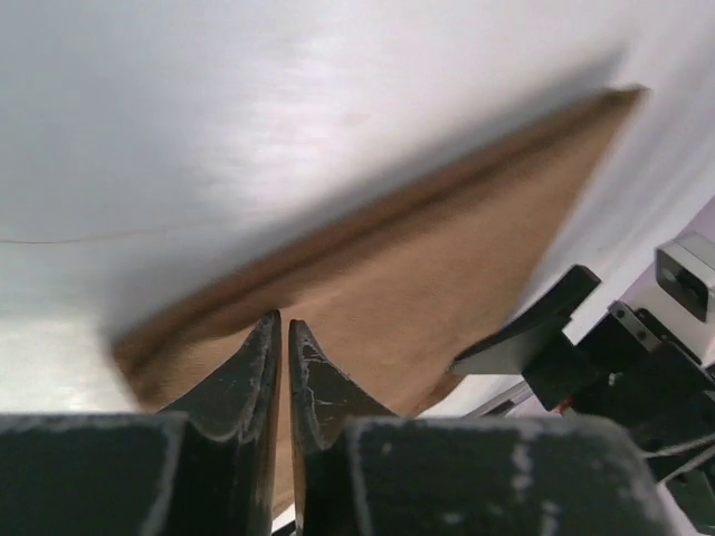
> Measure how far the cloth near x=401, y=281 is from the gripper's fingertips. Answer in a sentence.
Measured from the fingertips, the cloth near x=401, y=281 is 7.2 cm away.
